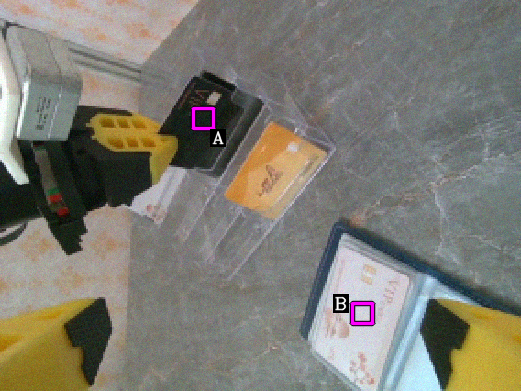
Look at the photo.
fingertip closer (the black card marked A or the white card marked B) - The white card
